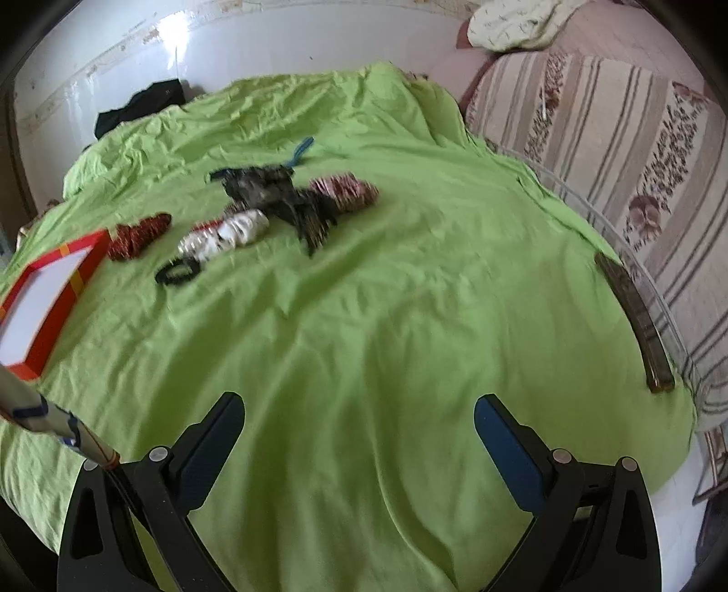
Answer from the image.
1. Which is nearer to us in this shot, pixel column 145, row 363 or pixel column 133, row 405?
1: pixel column 133, row 405 2: pixel column 145, row 363
1
2. Which is nearer to us in this shot, pixel column 278, row 502 or pixel column 215, row 254?
1: pixel column 215, row 254 2: pixel column 278, row 502
2
3. How far is it from pixel column 486, row 212 over to pixel column 215, row 254?
1: 32 centimetres 2: 238 centimetres 3: 122 centimetres 4: 62 centimetres
1
4. I'd like the distance from the camera to pixel column 486, row 212.
1: 43 centimetres 2: 31 centimetres
2
5. What is the depth value of pixel column 425, row 196?
1: 72 centimetres 2: 34 centimetres
2
6. Estimate the camera's range to pixel column 579, row 218.
1: 7 centimetres 2: 13 centimetres 3: 27 centimetres
3
